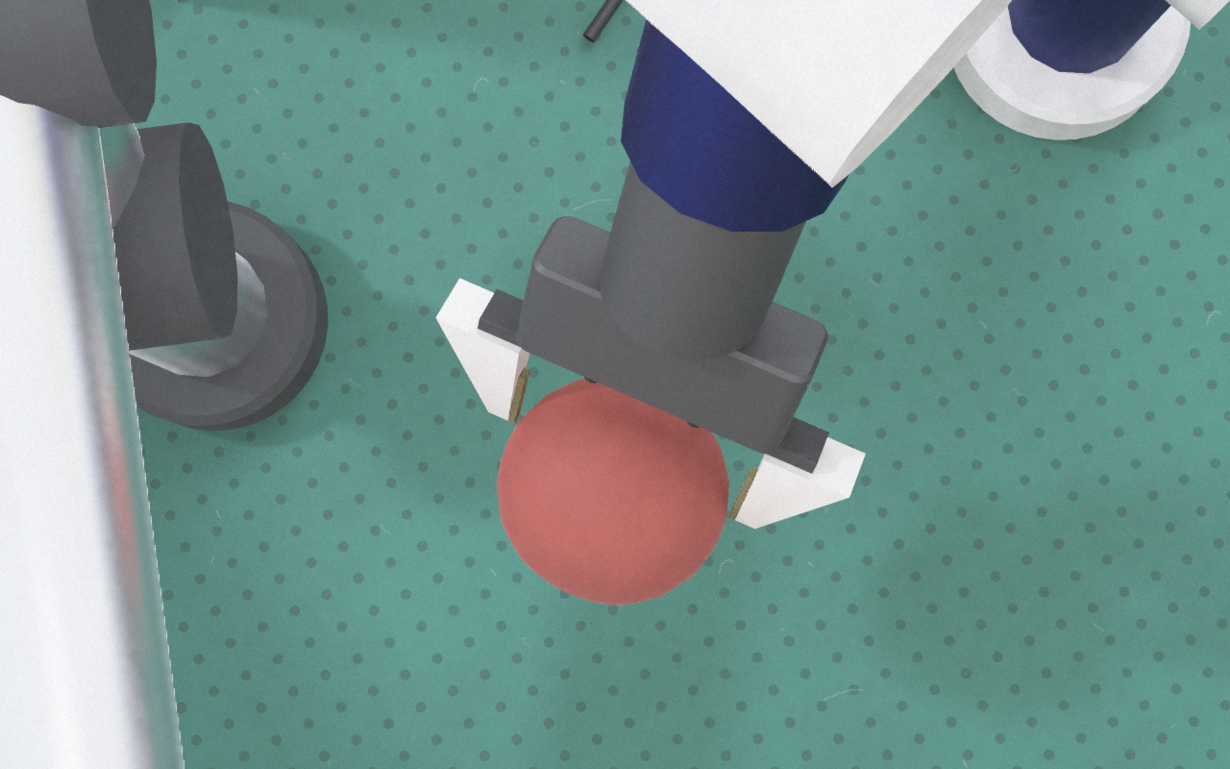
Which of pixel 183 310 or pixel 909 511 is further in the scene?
pixel 909 511

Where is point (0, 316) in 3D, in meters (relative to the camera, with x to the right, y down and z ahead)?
(-0.177, -0.020, 0.491)

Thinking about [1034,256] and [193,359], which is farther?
[1034,256]

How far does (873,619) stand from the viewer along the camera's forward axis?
2.452 ft

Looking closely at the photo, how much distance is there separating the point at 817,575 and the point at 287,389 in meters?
0.245

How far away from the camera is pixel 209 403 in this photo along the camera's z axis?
2.383 ft

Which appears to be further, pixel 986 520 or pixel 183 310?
pixel 986 520

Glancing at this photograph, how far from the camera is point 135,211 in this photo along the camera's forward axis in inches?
21.65

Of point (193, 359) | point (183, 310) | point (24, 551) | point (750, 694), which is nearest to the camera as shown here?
point (24, 551)

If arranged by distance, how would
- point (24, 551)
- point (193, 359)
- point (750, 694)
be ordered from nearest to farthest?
1. point (24, 551)
2. point (193, 359)
3. point (750, 694)

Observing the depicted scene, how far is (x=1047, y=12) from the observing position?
694 mm

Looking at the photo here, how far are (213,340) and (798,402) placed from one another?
0.927ft

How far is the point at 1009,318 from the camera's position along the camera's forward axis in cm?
76.1

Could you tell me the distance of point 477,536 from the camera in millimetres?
754

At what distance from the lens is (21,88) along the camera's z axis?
1.585 feet

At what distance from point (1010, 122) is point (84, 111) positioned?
426 mm

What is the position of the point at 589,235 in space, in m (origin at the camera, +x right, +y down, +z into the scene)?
(-0.007, -0.043, 0.494)

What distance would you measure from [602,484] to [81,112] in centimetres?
19.1

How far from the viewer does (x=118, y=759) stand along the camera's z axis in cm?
51.4

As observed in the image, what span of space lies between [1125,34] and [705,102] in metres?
0.355

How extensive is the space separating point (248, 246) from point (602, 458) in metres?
0.267

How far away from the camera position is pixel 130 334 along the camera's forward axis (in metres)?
0.570

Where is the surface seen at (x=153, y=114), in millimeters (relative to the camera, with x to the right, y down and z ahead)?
(-211, -123, 776)
